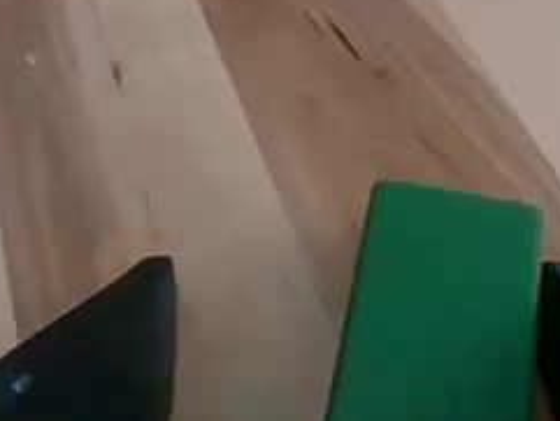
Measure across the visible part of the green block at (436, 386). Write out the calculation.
Physical size ≈ 2.3 cm
Edges: (336, 380), (533, 393)
Apparent size = sqrt((533 - 336)^2 + (393 - 380)^2) = 197 px
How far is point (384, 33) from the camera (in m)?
0.13
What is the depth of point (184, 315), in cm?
10.4
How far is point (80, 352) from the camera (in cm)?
7.4
